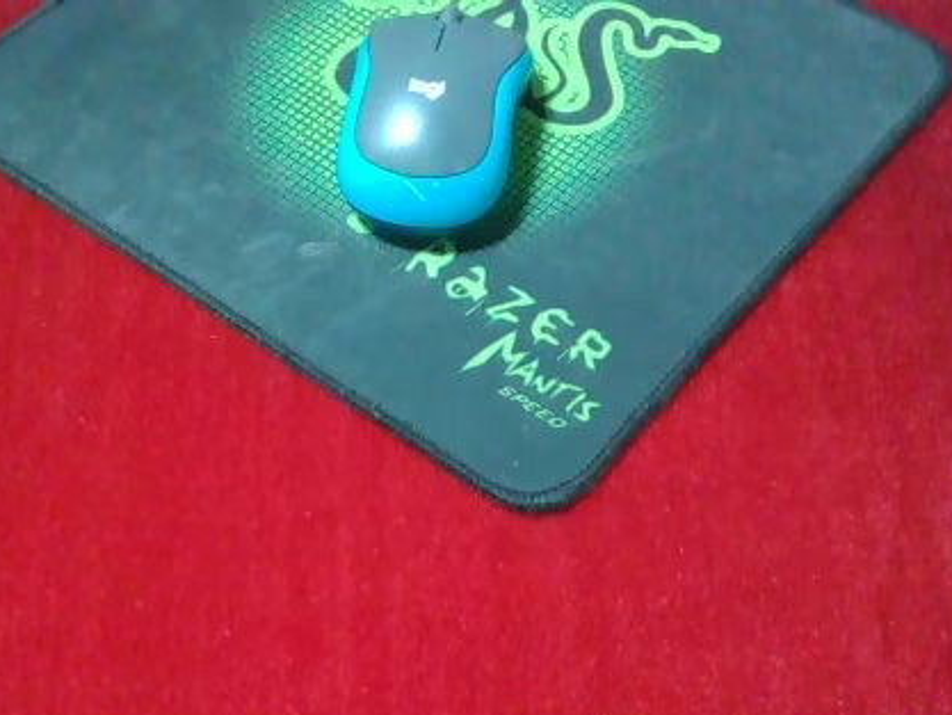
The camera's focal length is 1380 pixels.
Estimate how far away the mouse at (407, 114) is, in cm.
43.6
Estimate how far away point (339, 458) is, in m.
0.41
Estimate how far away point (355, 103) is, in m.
0.44
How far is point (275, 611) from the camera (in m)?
0.38
